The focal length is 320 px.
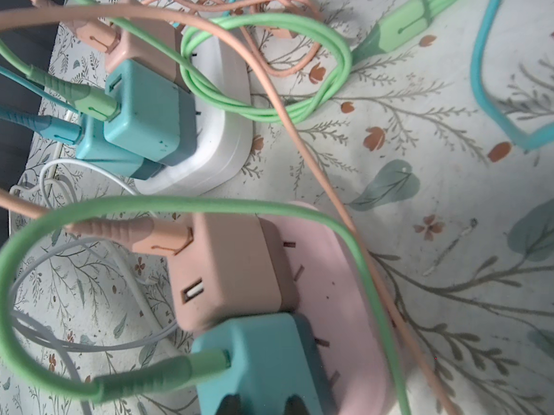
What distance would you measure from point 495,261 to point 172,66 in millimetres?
191

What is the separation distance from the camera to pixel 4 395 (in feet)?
1.280

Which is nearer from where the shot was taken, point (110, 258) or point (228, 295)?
point (228, 295)

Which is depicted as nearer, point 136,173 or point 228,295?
point 228,295

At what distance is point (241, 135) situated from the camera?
7.92 inches

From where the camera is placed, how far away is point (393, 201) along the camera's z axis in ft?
0.506

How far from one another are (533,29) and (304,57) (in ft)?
0.349

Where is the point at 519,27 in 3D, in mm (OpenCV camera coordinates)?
(98, -68, 139)

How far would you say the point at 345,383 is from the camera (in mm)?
118

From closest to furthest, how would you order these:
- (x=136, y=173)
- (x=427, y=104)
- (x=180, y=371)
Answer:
1. (x=180, y=371)
2. (x=427, y=104)
3. (x=136, y=173)

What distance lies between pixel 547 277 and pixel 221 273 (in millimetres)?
116

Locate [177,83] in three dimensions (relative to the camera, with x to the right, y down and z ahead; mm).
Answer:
(-61, -70, 199)

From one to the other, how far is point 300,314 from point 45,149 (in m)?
0.479

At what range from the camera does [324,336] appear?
125 millimetres

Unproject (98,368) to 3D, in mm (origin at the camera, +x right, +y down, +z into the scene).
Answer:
(-160, 135, 274)

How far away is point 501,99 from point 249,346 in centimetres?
13.5

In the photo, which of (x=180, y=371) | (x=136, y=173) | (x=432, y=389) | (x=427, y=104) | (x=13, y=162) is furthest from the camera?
(x=13, y=162)

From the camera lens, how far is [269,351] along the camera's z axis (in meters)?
0.099

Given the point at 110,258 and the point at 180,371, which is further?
the point at 110,258

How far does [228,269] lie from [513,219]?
0.361 feet

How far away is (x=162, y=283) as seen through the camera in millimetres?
243

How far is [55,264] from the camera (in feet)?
1.190

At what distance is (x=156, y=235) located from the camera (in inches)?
4.15
